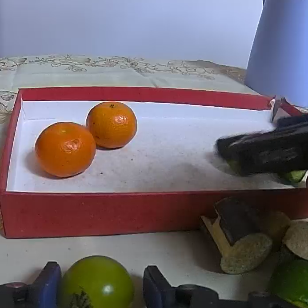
(1) I'd like to know the distance between the stalked green fruit at (96, 293) and pixel (93, 113). Give it in millimeters. Reply in plain English.
Solution: The direct distance between the stalked green fruit at (96, 293) and pixel (93, 113) works out to 180mm.
(2) Is the stalked green fruit at (96, 293) more than 300mm from where the picture was taken?
Solution: No.
(3) Can you tell me whether pixel (209, 224) or pixel (153, 93) is closer to the camera? Reply in plain English.
Solution: From the camera's viewpoint, the closer of pixel (209, 224) and pixel (153, 93) is pixel (209, 224).
(4) Please determine whether pixel (50, 19) is closer to the camera than pixel (93, 113).
Solution: No.
